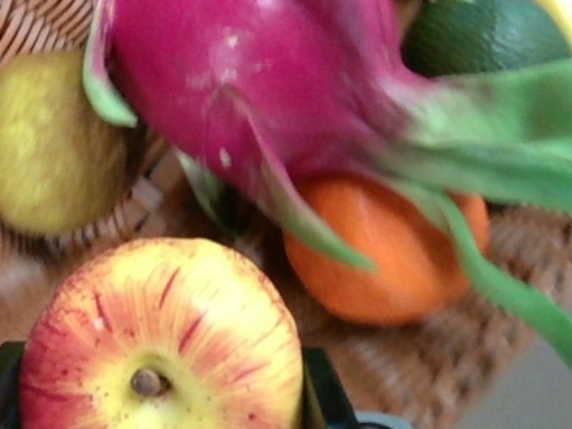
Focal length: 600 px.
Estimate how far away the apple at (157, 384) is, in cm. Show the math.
Physical span ≈ 6.3 cm
Edges: (19, 384), (302, 384)
Span in pixels = 302 - 19 = 283 px
Depth = focal length × physical span / span in pixels = 600 × 6.3 / 283 = 13.4 cm
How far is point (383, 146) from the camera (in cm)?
18.7
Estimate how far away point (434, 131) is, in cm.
17.6
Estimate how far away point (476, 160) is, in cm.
17.6
